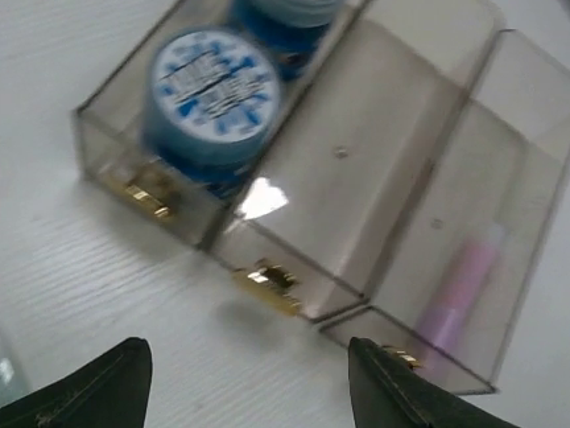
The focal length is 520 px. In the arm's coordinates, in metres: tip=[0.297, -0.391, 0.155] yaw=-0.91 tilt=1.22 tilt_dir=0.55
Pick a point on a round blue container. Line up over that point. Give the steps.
Round blue container: pixel (214, 86)
Spot straight below the gripper: (181, 398)
Gap right in the picture ≈ -0.003 m
Gap up in the picture ≈ 0.135 m
Picture right, in the arm's axes = (cos(yaw), sin(yaw)) = (cos(-0.91), sin(-0.91)) = (0.614, -0.790)
Picture up, in the arm's axes = (-sin(yaw), cos(yaw)) = (0.790, 0.614)
Move = gap right × picture right + gap up × picture up = -0.003 × (0.614, -0.790) + 0.135 × (0.790, 0.614) = (0.105, 0.085) m
New position = tip + move = (0.297, -0.391) + (0.105, 0.085) = (0.402, -0.306) m
Length of the move = √(0.105² + 0.085²) = 0.135 m
Lined up already (within 0.02 m)? 0.135 ≥ 0.02, so no
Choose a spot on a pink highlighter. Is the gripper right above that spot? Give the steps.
Pink highlighter: pixel (440, 326)
Spot straight below the gripper: (181, 398)
Gap right in the picture ≈ 0.155 m
Gap up in the picture ≈ 0.046 m
Picture right, in the arm's axes = (cos(yaw), sin(yaw)) = (cos(-0.91), sin(-0.91)) = (0.614, -0.790)
Picture up, in the arm's axes = (-sin(yaw), cos(yaw)) = (0.790, 0.614)
Move = gap right × picture right + gap up × picture up = 0.155 × (0.614, -0.790) + 0.046 × (0.790, 0.614) = (0.132, -0.094) m
New position = tip + move = (0.297, -0.391) + (0.132, -0.094) = (0.429, -0.485) m
Length of the move = √(0.132² + (-0.094)²) = 0.162 m
Lined up (within 0.02 m)? 0.162 ≥ 0.02, so no
